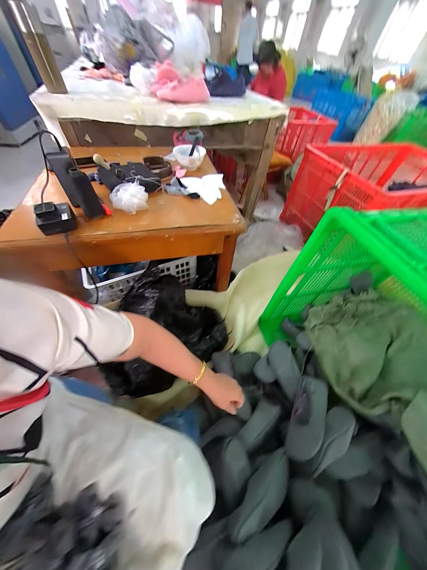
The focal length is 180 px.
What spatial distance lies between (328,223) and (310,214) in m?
1.029

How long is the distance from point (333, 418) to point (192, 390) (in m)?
0.476

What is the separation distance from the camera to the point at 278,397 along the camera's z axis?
0.718 metres

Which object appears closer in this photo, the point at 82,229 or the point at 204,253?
the point at 82,229

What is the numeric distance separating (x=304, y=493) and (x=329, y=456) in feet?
0.380

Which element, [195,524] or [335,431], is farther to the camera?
[335,431]

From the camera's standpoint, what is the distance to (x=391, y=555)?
0.468 metres

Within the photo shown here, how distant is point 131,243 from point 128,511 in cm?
51.6

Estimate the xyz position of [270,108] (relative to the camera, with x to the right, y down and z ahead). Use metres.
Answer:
(0.276, -0.855, 0.889)

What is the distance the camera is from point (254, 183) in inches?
46.12

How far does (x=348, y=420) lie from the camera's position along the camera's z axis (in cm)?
53.1

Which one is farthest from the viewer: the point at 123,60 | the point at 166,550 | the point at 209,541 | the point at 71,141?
the point at 123,60

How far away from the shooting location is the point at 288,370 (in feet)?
2.289

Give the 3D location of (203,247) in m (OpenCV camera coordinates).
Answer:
(-0.032, -0.119, 0.577)

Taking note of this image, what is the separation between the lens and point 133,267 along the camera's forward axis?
2.762 ft

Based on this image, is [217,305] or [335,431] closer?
[335,431]

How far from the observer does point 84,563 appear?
244 millimetres

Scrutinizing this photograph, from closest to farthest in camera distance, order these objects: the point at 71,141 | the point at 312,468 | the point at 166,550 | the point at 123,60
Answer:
1. the point at 166,550
2. the point at 312,468
3. the point at 71,141
4. the point at 123,60

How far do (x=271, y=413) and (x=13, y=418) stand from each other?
0.646 m

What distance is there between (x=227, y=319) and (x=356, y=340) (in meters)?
0.529

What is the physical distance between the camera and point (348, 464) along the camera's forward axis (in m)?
0.556

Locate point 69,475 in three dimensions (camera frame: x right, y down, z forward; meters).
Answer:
(-0.231, 0.306, 0.295)

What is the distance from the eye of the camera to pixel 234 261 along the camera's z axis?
1175 mm
